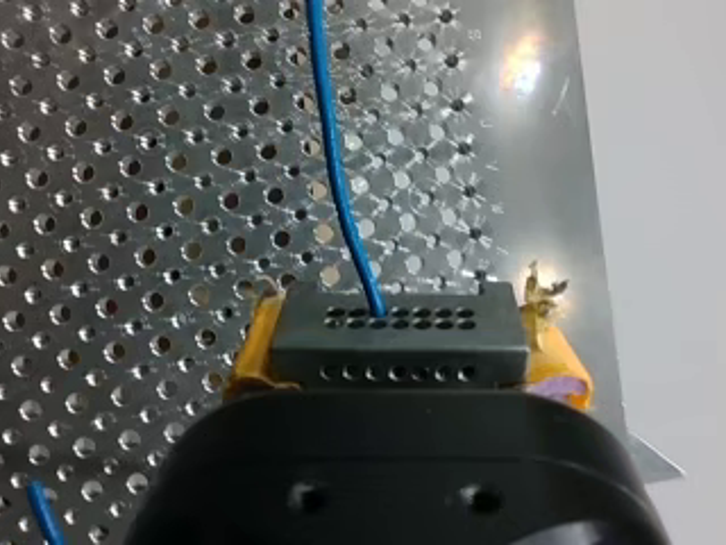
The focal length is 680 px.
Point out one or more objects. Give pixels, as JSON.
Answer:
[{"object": "blue cable", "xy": [332, 160]}, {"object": "black connector", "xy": [395, 325]}]

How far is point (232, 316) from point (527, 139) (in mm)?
163

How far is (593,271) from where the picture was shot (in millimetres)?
326

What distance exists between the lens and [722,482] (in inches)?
13.97

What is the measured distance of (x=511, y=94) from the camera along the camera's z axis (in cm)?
32.4

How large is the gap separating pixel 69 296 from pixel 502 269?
20.0cm

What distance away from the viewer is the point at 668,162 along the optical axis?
338 mm

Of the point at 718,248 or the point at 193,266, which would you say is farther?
the point at 718,248

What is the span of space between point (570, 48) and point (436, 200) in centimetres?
9.8

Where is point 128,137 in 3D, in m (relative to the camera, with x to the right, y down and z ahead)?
(-0.106, -0.061, 0.315)

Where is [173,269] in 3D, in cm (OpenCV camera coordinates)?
(-8.7, -0.2, 31.6)

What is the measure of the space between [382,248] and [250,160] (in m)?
0.07

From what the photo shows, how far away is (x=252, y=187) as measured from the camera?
0.32 meters

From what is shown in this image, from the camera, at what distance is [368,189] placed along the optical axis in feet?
1.06

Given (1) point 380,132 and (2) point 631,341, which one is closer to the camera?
(1) point 380,132

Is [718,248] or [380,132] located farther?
[718,248]

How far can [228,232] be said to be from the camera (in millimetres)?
318

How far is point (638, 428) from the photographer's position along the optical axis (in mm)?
350
